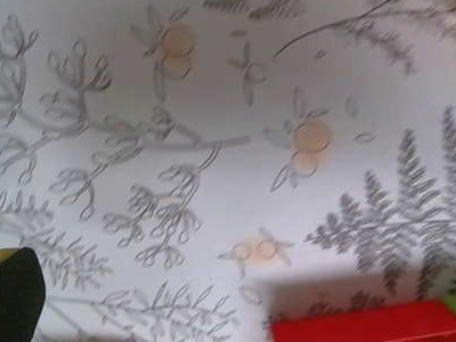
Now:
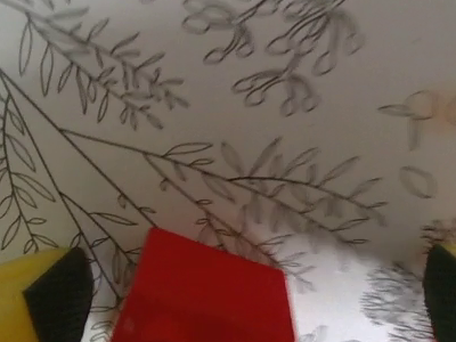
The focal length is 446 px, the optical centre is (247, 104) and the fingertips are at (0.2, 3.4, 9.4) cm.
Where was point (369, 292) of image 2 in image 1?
out of view
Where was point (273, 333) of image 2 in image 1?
out of view
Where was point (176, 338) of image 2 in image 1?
out of view
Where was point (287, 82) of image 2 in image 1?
[165, 250]
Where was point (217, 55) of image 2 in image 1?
[124, 242]
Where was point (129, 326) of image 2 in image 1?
out of view
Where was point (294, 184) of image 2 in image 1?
[179, 308]
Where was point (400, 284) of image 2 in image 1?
out of view
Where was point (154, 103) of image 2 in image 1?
[93, 273]
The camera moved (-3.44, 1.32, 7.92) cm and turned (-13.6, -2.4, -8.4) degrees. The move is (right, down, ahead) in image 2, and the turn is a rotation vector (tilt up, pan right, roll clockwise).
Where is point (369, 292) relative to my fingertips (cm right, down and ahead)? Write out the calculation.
Same point in image 1: out of view, so can't triangulate
Depth by eye ≈ 9.9 cm
Right of the camera = (x - centre x) * depth / focal length = (369 - 247) * 9.9 / 446 = 2.7 cm
Down from the camera = (y - centre y) * depth / focal length = (292 - 104) * 9.9 / 446 = 4.2 cm
Offset = (right, down, depth) - fingertips = (2.7, 4.2, 9.9) - (0.2, 3.4, 9.4) = (2.5, 0.8, 0.5) cm
Between the fingers? maybe
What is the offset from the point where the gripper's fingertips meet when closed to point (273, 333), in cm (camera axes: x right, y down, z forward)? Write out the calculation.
Same point in image 1: out of view, so can't triangulate
Depth by eye ≈ 8.2 cm
Right of the camera = (x - centre x) * depth / focal length = (273 - 247) * 8.2 / 446 = 0.5 cm
Down from the camera = (y - centre y) * depth / focal length = (333 - 104) * 8.2 / 446 = 4.2 cm
Offset = (right, down, depth) - fingertips = (0.5, 4.2, 8.2) - (0.2, 3.4, 9.4) = (0.3, 0.8, -1.2) cm
Between the fingers? yes
